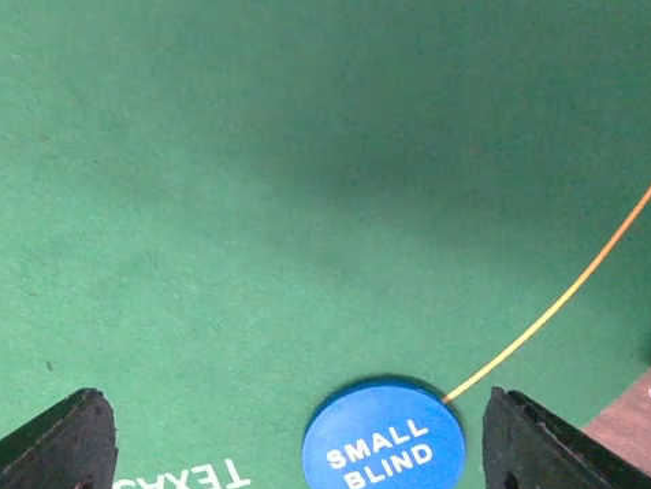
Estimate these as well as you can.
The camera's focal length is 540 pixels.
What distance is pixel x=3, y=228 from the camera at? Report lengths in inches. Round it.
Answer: 5 inches
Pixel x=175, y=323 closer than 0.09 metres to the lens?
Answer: no
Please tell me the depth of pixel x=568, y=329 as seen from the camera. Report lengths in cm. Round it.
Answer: 16 centimetres
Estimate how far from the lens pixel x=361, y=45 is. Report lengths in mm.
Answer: 131 millimetres
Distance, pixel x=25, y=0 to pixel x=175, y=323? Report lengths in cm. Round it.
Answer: 9 centimetres
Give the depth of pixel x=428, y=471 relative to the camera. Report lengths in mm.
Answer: 164 millimetres
